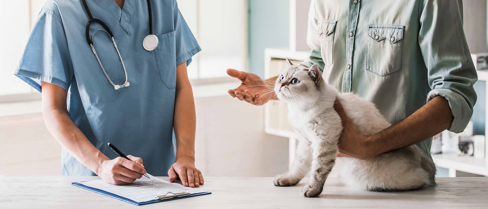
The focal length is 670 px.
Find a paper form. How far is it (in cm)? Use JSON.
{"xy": [141, 188], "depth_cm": 150.3}
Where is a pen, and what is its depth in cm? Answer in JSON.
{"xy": [122, 155], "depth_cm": 155.7}
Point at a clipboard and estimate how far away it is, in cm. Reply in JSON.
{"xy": [155, 200], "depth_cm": 140.4}
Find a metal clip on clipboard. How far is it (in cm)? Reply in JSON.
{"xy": [173, 195], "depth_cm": 143.4}
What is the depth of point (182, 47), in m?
1.885
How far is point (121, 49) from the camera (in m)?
1.743
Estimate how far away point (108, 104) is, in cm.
172.8
